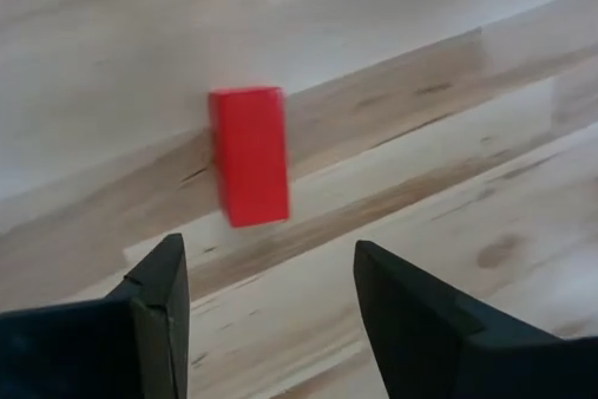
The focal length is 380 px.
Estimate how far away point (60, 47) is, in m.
0.163
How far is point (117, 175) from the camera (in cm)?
18.4
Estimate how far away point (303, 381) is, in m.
0.251
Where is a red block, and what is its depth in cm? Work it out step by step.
Position in the image: (247, 109)
Endpoints: (245, 89), (254, 223)
Span in pixels = sqrt((254 - 245)**2 + (223 - 89)**2) = 134 px
True span ~ 6.1 cm
Distance = focal length * true span / span in pixels = 380 * 6.1 / 134 = 17.3 cm
